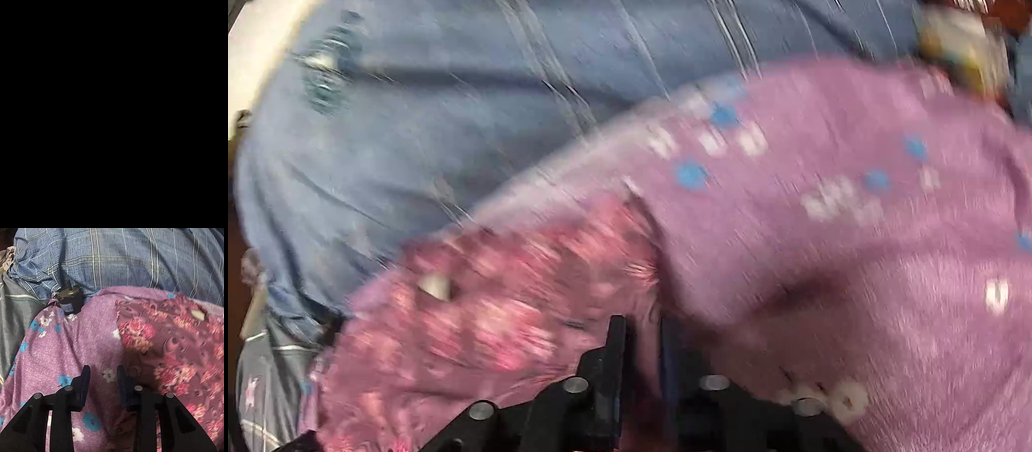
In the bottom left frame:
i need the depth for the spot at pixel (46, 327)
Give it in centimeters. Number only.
18.6
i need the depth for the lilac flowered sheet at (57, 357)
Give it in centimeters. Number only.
14.9
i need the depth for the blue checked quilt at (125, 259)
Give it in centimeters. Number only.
18.2
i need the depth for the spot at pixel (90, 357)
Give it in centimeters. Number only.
15.5
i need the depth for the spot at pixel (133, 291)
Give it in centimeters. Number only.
22.7
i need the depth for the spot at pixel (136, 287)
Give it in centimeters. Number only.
22.0
